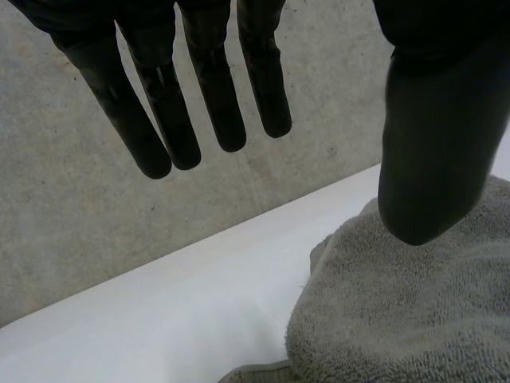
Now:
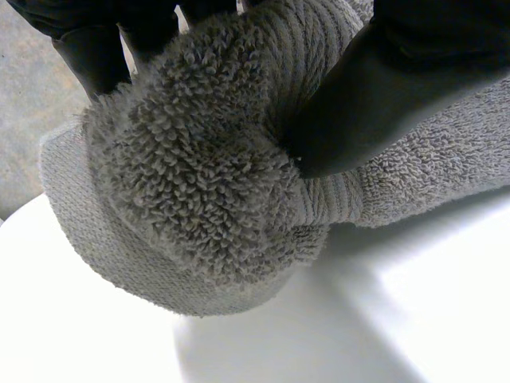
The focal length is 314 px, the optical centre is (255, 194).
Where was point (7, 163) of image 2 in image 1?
[10, 277]
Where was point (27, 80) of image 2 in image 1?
[57, 203]
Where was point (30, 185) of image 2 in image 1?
[24, 302]
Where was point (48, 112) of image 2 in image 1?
[66, 234]
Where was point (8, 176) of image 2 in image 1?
[6, 291]
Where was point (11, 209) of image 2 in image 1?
out of view
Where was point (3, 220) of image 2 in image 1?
out of view
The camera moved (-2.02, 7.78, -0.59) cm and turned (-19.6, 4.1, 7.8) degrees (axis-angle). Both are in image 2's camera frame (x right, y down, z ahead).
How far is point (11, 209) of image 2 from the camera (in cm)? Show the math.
In image 1: out of view, so can't triangulate
Estimated depth ≈ 60.0 cm
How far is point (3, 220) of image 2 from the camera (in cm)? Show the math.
In image 1: out of view, so can't triangulate
Estimated depth ≈ 59.3 cm
